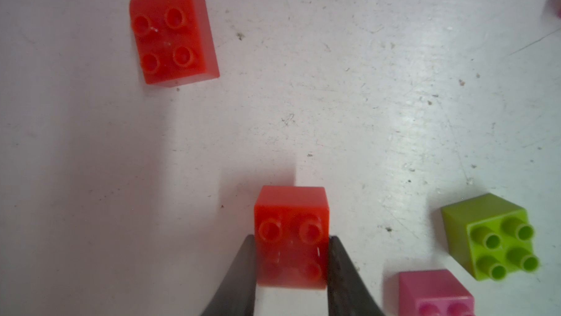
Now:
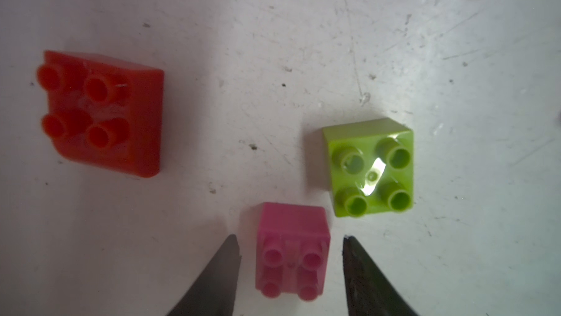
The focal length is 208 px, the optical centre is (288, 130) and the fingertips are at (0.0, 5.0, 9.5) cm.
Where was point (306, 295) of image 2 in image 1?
out of view
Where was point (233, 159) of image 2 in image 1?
[373, 241]
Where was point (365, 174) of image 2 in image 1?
[500, 247]
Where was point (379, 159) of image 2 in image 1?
[506, 233]
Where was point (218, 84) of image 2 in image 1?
[361, 187]
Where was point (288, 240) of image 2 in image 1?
[439, 305]
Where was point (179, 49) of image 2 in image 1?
[333, 167]
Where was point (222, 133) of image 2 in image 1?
[364, 222]
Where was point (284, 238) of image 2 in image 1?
[439, 305]
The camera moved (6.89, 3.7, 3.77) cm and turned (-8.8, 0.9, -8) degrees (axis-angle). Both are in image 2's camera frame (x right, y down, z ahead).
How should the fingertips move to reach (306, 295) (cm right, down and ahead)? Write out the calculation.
In image 1: out of view, so can't triangulate
Depth ≈ 9.2 cm
Right of the camera ≈ 0.8 cm
Down from the camera ≈ 6.8 cm
Offset = (right, down, depth) - fingertips = (0.8, 6.8, 9.2) - (0.0, 5.0, 9.5) = (0.8, 1.8, -0.3) cm
If I closed now, would that point be between the fingertips? maybe
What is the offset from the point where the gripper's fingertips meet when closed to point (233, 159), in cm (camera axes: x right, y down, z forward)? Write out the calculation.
In image 1: (373, 241)
Lens distortion: small
Without the rotation = (373, 241) rotated by (8.8, -0.9, 8) degrees = (351, 212)
Disparity in x = 351 - 233 = 118 px
Pixels from centre = 351 - 288 = 63 px
Depth = (focal length × move right - pixels from centre × move ahead) / disparity = (208 × 6.89 - 63 × 3.77) / 118 = (1433.12 - 237.51) / 118 = 1195.61 / 118 = 10.1 cm
Right of the camera = (x - centre x) × depth / focal length = (233 - 288) × 10.1 / 208 = -2.7 cm
Down from the camera = (y - centre y) × depth / focal length = (159 - 130) × 10.1 / 208 = 1.4 cm
Offset = (right, down, depth) - fingertips = (-2.7, 1.4, 10.1) - (0.0, 5.0, 9.5) = (-2.7, -3.6, 0.6) cm
If I closed now, would that point be between the fingertips? no
